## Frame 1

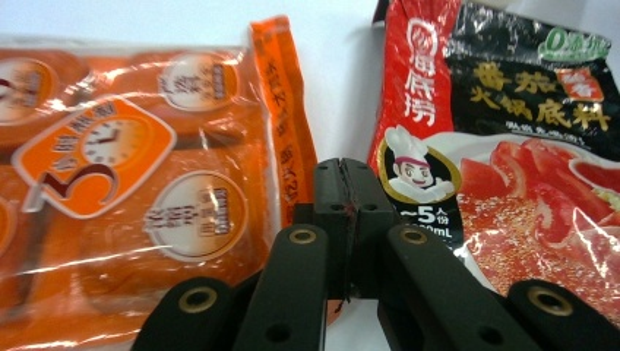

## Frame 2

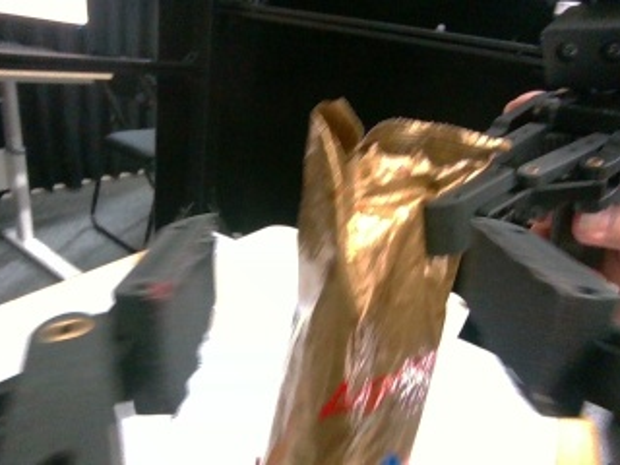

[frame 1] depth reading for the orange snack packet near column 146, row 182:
12.1 centimeters
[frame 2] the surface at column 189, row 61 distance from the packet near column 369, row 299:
142.2 centimeters
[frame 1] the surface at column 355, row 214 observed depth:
8.0 centimeters
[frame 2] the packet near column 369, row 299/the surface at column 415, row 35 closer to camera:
The packet near column 369, row 299
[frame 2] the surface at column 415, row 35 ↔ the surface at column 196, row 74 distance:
71.4 centimeters
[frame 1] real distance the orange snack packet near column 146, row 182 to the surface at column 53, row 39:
13.3 centimeters
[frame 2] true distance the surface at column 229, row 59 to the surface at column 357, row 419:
139.5 centimeters
